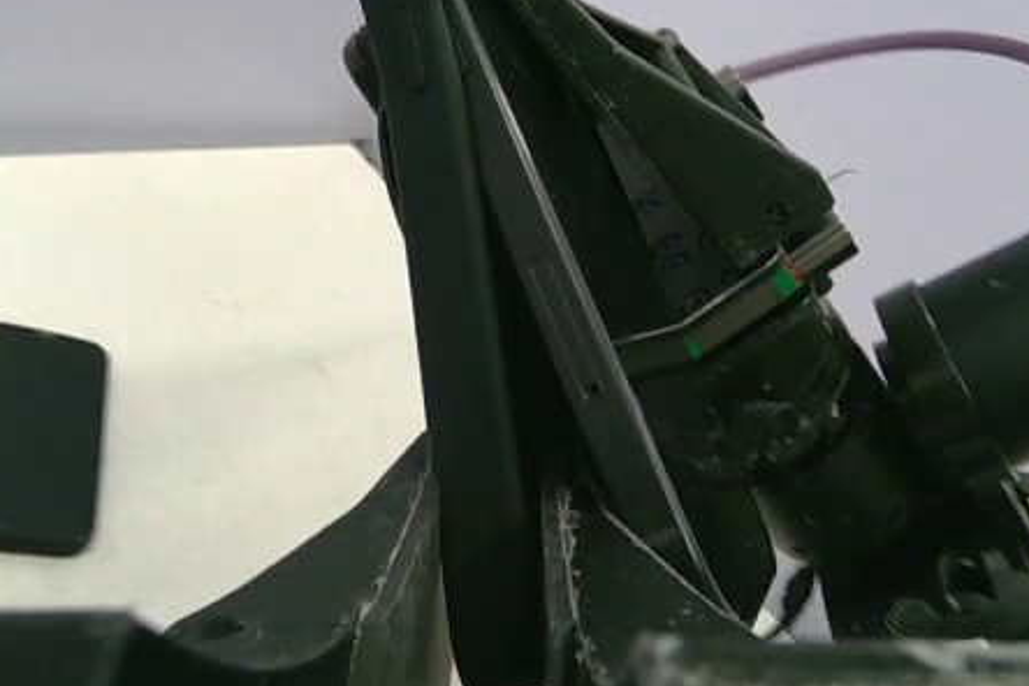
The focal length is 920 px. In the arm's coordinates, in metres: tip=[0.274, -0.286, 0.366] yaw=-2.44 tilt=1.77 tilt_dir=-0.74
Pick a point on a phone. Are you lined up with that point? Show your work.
Phone: pixel (22, 476)
Where the gripper would land, going straight down: below the picture
Error right in the picture ≈ -0.105 m
Error up in the picture ≈ 0.225 m
Picture right, in the arm's axes = (cos(yaw), sin(yaw)) = (cos(-2.44), sin(-2.44)) = (-0.764, -0.645)
Picture up, in the arm's axes = (-sin(yaw), cos(yaw)) = (0.645, -0.764)
Move = error right * picture right + error up * picture up = -0.105 * (-0.764, -0.645) + 0.225 * (0.645, -0.764) = (0.225, -0.104) m
Target = tip + move = (0.274, -0.286) + (0.225, -0.104) = (0.499, -0.390) m
Length of the move = sqrt(0.225^2 + (-0.104)^2) = 0.248 m
Lined up (within 0.02 m)? 0.248 >= 0.02, so no
